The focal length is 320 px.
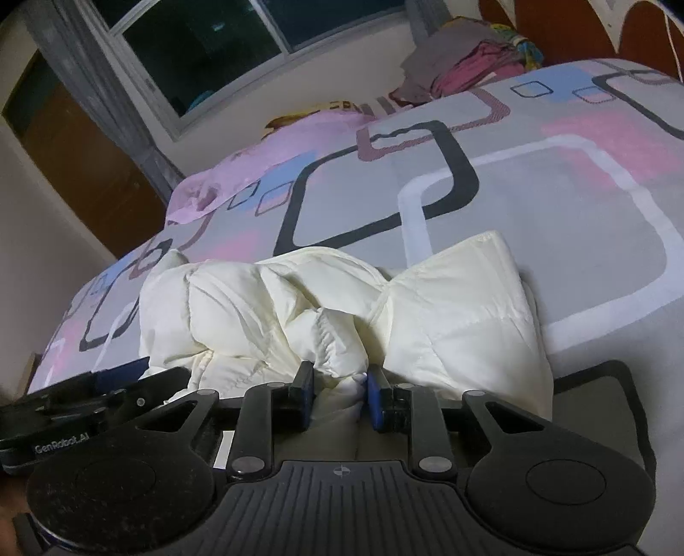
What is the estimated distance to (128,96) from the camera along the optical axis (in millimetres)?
1353

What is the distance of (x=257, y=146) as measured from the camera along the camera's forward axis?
821 millimetres

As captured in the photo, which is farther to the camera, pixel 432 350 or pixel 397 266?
pixel 397 266

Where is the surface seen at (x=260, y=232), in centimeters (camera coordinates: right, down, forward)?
(-12.0, -8.5, 42.7)

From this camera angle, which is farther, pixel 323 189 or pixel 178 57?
pixel 178 57

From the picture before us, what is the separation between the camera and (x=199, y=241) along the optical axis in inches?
20.53

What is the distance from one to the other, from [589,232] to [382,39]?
1771mm

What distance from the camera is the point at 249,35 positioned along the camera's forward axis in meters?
1.31

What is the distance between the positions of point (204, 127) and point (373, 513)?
2119mm

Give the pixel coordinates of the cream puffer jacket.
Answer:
[342, 307]

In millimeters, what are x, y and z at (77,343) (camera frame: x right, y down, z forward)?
(-625, 118, 538)

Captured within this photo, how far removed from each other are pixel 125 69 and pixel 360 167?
6.639 ft

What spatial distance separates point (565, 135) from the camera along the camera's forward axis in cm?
28.0

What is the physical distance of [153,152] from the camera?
1611 millimetres

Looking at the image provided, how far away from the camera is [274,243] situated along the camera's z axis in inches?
15.34

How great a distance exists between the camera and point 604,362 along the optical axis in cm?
14.3

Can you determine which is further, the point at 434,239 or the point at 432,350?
the point at 434,239

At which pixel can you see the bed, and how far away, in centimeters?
(555, 205), 23.0 centimeters

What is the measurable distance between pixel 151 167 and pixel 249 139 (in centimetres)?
67.1
